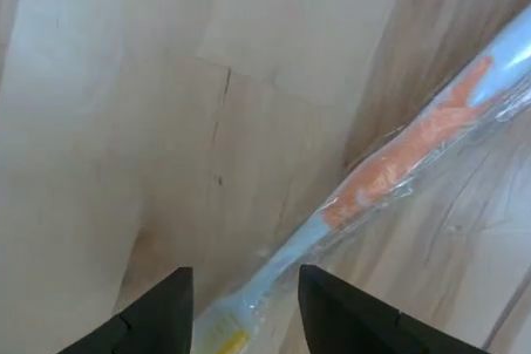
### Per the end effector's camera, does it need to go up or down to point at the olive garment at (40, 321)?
I can't spot any olive garment.

